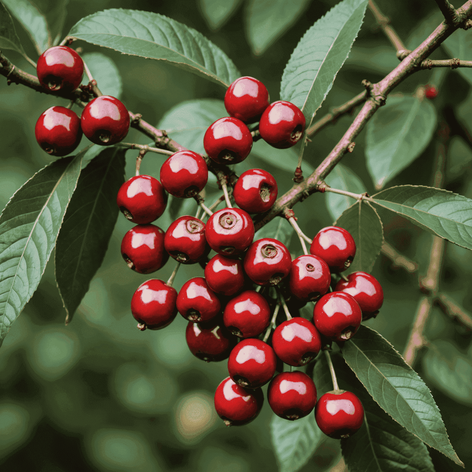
Query: open gripper how much for the drooping leaf seen at (88, 226)?
Result: 15 millimetres
Query: How long is the drooping leaf seen at (88, 226) at its longest point?
Result: 55 millimetres
Query: gripper aperture needed for the shiny red berry seen at (337, 316)?
Result: 13 millimetres
Query: How far does the camera sit from the drooping leaf seen at (88, 226)?
Result: 201 millimetres
